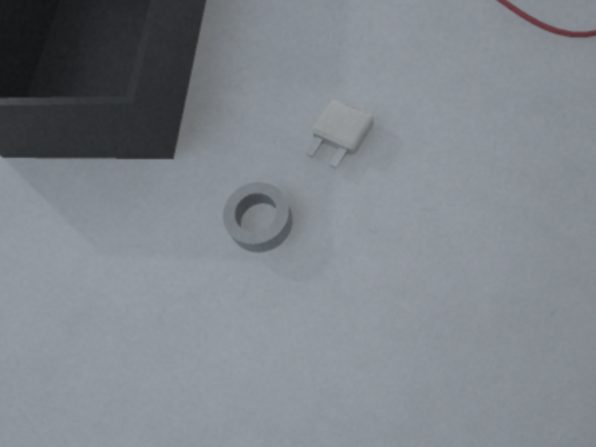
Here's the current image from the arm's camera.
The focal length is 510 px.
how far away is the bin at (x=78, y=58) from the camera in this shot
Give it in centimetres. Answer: 48.8 centimeters.
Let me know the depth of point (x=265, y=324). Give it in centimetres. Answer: 36.4 centimeters.
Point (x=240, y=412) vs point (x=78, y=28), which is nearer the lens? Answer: Point (x=240, y=412).
